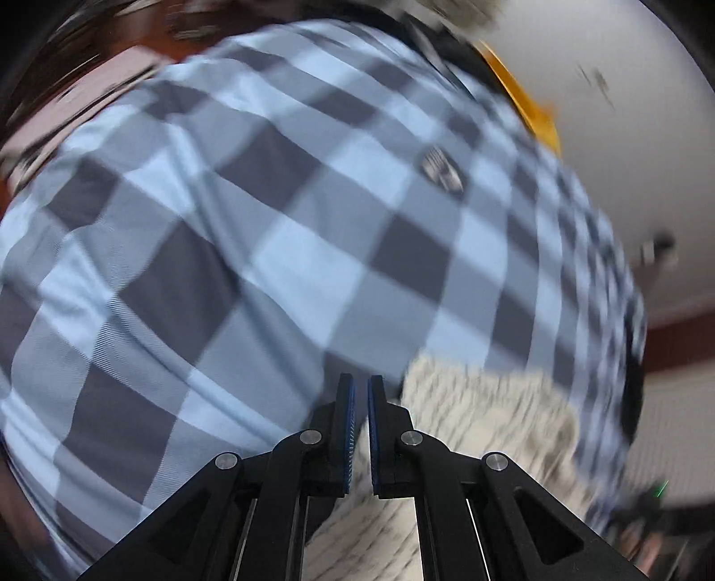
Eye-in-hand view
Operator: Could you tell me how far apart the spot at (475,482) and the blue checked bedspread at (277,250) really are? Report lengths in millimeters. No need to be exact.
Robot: 189
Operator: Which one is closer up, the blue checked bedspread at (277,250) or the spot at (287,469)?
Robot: spot at (287,469)
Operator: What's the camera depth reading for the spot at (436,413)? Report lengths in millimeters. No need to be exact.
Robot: 211
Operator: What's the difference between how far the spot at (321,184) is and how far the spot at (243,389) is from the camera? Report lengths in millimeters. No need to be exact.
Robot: 72
